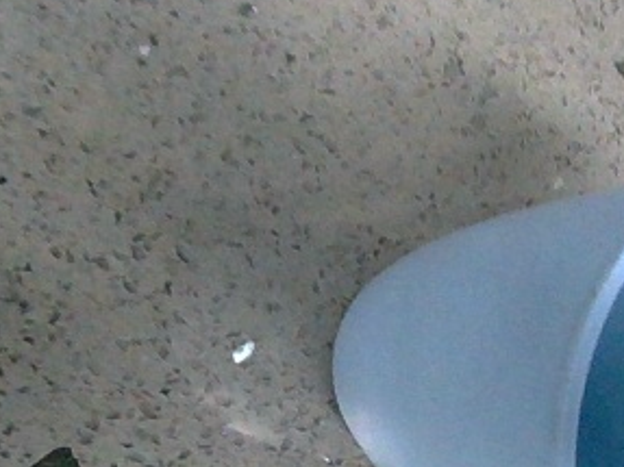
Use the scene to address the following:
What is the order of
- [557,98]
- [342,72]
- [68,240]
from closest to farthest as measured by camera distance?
1. [68,240]
2. [342,72]
3. [557,98]

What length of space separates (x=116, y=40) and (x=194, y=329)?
6.2cm

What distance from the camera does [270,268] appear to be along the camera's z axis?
0.643 feet

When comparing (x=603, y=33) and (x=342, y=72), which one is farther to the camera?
(x=603, y=33)

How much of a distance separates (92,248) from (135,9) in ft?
0.168

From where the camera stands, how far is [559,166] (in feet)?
0.748

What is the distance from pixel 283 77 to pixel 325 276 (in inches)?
1.81

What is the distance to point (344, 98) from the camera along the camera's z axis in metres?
0.206

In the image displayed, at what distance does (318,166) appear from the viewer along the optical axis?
0.664 ft

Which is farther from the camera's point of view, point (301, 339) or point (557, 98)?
point (557, 98)

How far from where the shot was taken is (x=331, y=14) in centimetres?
20.7

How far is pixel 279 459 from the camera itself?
7.64 inches

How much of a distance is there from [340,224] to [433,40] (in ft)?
0.171

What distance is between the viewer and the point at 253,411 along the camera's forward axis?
19.3 centimetres

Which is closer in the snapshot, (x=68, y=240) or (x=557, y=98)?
(x=68, y=240)

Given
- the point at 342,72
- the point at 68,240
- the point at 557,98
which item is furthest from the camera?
the point at 557,98

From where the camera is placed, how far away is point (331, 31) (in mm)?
206

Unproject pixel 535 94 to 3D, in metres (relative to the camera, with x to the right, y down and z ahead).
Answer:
(0.058, -0.036, 0.226)

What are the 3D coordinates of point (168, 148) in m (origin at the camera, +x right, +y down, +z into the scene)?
(-0.030, -0.018, 0.190)

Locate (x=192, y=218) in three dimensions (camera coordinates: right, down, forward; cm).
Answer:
(-2.6, -0.3, 19.1)

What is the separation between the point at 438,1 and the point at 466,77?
1.9cm

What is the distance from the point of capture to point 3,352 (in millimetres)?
174

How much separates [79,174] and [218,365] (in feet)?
0.163
